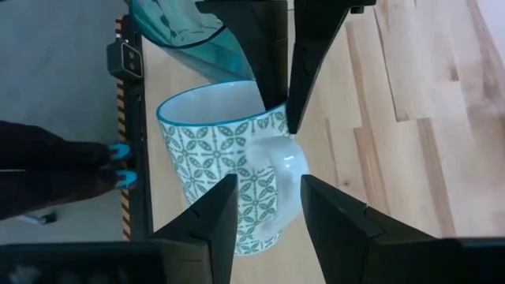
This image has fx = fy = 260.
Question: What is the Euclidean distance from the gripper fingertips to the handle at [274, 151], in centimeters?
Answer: About 2.3 centimeters.

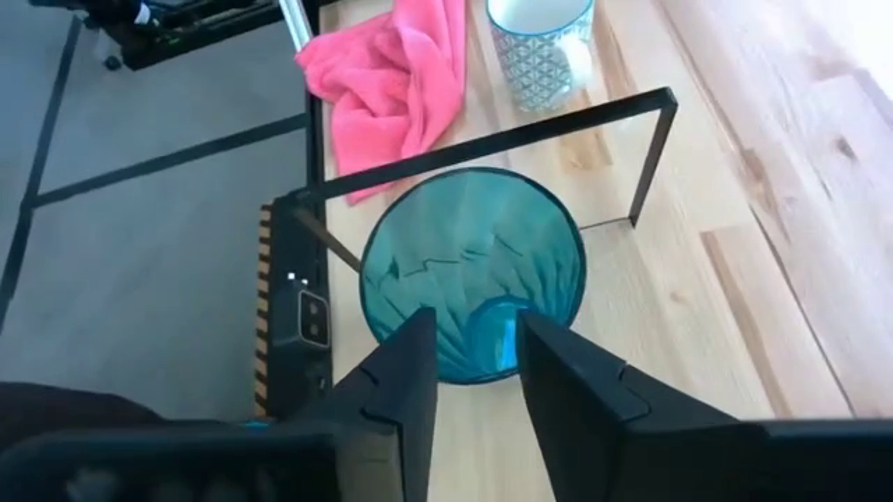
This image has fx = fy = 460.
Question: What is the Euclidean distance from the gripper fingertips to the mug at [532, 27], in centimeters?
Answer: About 33.9 centimeters.

